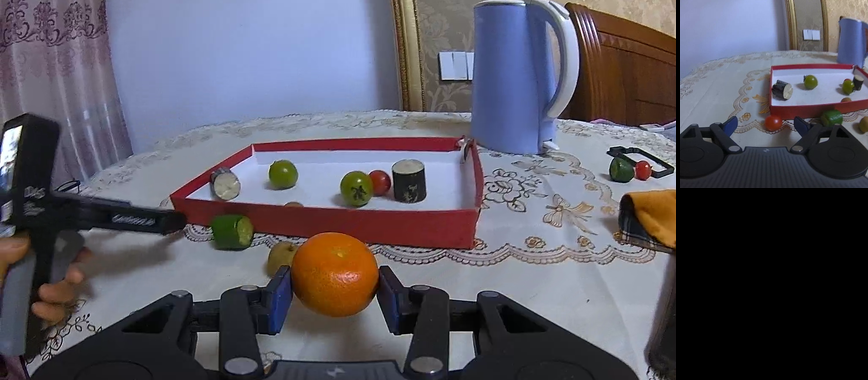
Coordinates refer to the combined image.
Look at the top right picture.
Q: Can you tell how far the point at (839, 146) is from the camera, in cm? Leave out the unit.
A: 5.8
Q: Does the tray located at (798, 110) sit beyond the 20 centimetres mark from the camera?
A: No.
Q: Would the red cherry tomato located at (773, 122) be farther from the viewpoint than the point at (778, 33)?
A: No.
